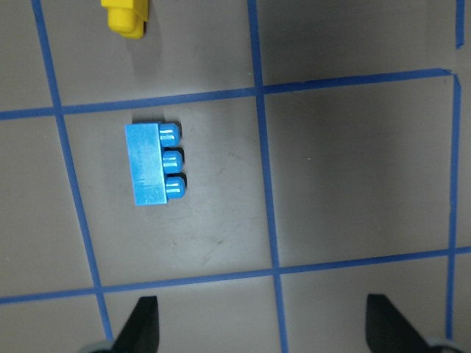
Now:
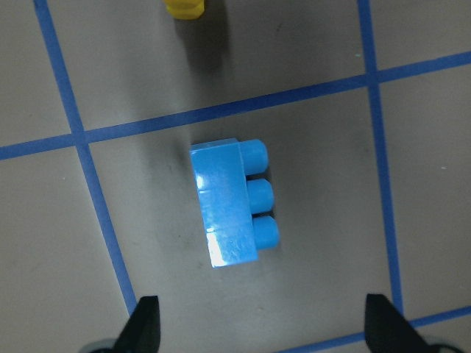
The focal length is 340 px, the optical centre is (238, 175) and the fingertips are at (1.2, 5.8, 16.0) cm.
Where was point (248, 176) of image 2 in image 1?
[165, 147]
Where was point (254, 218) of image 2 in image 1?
[168, 176]
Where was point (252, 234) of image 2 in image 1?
[164, 185]
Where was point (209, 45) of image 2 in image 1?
[148, 57]
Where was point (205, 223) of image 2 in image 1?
[132, 175]
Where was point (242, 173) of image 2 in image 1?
[158, 145]
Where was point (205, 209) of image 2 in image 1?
[133, 166]
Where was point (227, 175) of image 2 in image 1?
[148, 145]
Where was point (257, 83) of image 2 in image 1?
[178, 86]
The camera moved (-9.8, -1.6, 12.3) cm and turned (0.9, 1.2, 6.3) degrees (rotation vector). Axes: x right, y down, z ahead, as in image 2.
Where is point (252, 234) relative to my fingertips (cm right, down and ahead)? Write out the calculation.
In image 1: (164, 185)
Lens distortion: small
With the camera's turn undone = (164, 185) rotated by (-0.9, -1.2, -6.3) degrees = (158, 199)
Disparity in x = 158 - 252 = -94 px
Pixels from centre = 158 - 238 = -80 px
Depth = (focal length * move right - pixels from centre * move ahead) / disparity = (340 * (-9.8) - (-80) * 12.3) / (-94) = (-3332 - (-984)) / (-94) = -2348 / (-94) = 25.0 cm
Right of the camera = (x - centre x) * depth / focal length = (252 - 238) * 25.0 / 340 = 1.0 cm
Down from the camera = (y - centre y) * depth / focal length = (234 - 175) * 25.0 / 340 = 4.3 cm
From the fingertips = (right, down, depth) - fingertips = (1.0, 4.3, 25.0) - (1.2, 5.8, 16.0) = (-0.2, -1.5, 9.0) cm
Between the fingers? no
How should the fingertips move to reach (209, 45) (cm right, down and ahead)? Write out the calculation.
In image 1: (148, 57)
Lens distortion: small
With the camera's turn undone = (148, 57) rotated by (-0.9, -1.2, -6.3) degrees = (129, 73)
Disparity in x = 129 - 209 = -80 px
Pixels from centre = 129 - 238 = -109 px
Depth = (focal length * move right - pixels from centre * move ahead) / disparity = (340 * (-9.8) - (-109) * 12.3) / (-80) = (-3332 - (-1340.7)) / (-80) = -1991.3 / (-80) = 24.9 cm
Right of the camera = (x - centre x) * depth / focal length = (209 - 238) * 24.9 / 340 = -2.1 cm
Down from the camera = (y - centre y) * depth / focal length = (45 - 175) * 24.9 / 340 = -9.5 cm
From the fingertips = (right, down, depth) - fingertips = (-2.1, -9.5, 24.9) - (1.2, 5.8, 16.0) = (-3.3, -15.3, 8.9) cm
Between the fingers? no
